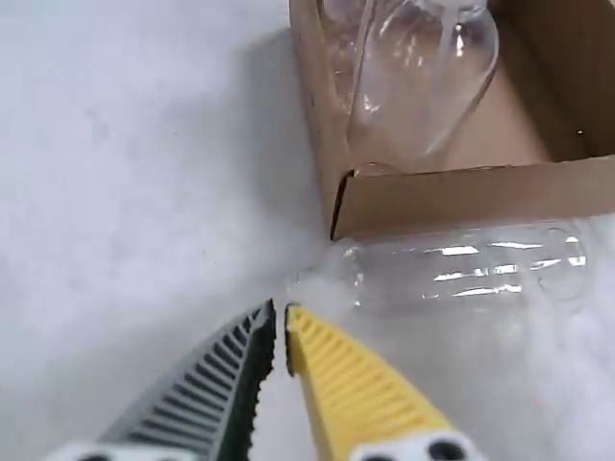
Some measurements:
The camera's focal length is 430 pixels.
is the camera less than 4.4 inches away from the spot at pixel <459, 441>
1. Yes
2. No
1

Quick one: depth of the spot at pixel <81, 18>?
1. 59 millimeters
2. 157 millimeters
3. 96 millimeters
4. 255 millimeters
4

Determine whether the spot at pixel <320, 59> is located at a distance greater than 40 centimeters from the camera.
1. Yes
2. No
2

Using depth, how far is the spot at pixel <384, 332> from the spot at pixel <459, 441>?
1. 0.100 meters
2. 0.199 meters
1

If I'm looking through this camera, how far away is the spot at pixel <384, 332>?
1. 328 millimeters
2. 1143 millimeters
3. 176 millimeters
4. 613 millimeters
3

